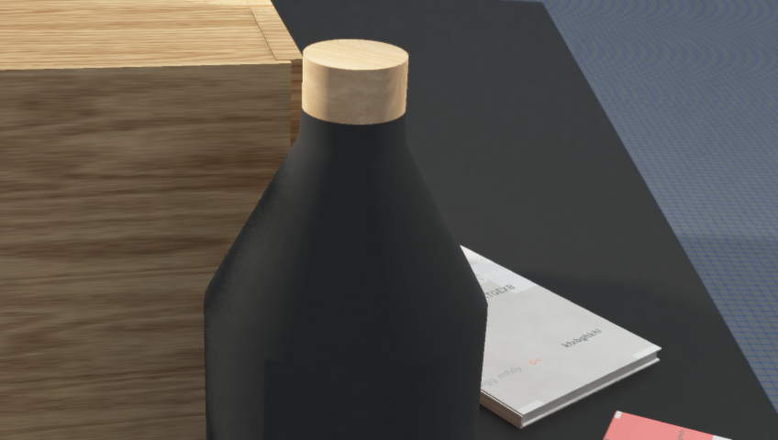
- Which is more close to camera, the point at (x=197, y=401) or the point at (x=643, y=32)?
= point at (x=197, y=401)
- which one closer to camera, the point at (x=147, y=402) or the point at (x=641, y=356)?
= point at (x=147, y=402)
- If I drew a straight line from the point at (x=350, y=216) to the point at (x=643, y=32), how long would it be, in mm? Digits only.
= 4023
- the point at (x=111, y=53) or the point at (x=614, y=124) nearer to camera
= point at (x=111, y=53)
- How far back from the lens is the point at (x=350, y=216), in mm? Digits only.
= 339
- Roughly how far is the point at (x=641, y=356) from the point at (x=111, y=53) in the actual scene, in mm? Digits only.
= 473
